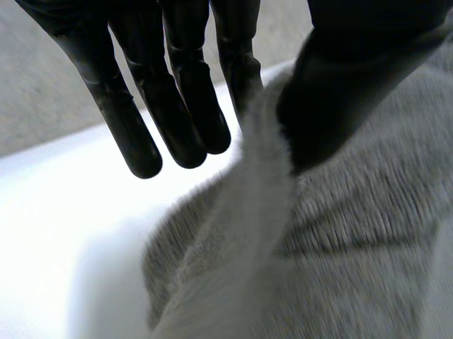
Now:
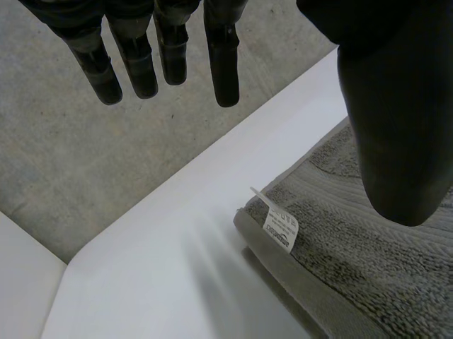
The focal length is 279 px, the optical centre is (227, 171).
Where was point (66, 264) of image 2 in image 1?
out of view
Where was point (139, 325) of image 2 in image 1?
out of view
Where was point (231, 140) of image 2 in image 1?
[97, 132]
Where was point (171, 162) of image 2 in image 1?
[23, 137]
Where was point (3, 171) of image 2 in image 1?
out of view
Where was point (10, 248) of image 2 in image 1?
out of view
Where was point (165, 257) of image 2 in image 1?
out of view
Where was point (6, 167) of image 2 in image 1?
out of view
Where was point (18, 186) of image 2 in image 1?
out of view
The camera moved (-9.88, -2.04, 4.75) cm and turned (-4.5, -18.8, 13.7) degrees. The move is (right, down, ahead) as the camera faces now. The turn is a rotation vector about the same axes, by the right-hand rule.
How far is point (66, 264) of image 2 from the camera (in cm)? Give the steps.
In image 1: out of view, so can't triangulate
Depth by eye ≈ 55.4 cm
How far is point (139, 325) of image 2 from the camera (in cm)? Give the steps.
In image 1: out of view, so can't triangulate
Depth by eye ≈ 28.7 cm
